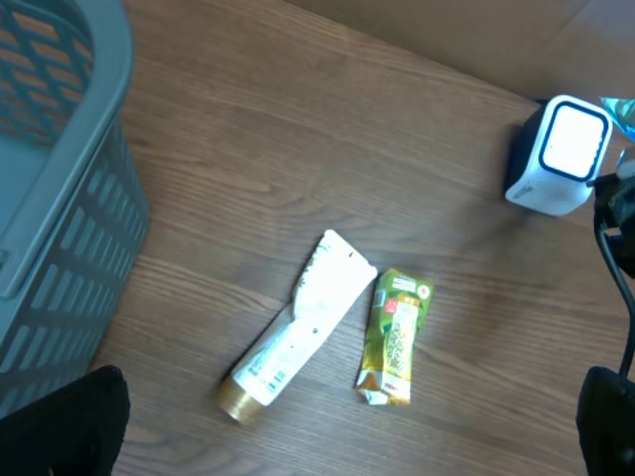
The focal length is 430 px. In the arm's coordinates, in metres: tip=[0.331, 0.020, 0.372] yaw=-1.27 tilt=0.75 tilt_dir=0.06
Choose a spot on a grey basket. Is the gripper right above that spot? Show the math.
Grey basket: pixel (33, 204)
Going straight down, the gripper lands at: (268, 364)
Gap right in the image ≈ -0.121 m
Gap up in the image ≈ 0.073 m
Image right, in the arm's axes = (cos(yaw), sin(yaw)) = (cos(-1.27), sin(-1.27)) = (0.296, -0.955)
Image up, in the arm's axes = (-sin(yaw), cos(yaw)) = (0.955, 0.296)
Move = gap right × image right + gap up × image up = -0.121 × (0.296, -0.955) + 0.073 × (0.955, 0.296) = (0.034, 0.137) m
Target = tip + move = (0.331, 0.020) + (0.034, 0.137) = (0.365, 0.157) m
Length of the move = √(0.034² + 0.137²) = 0.141 m
Lined up (within 0.02 m)? 0.141 ≥ 0.02, so no
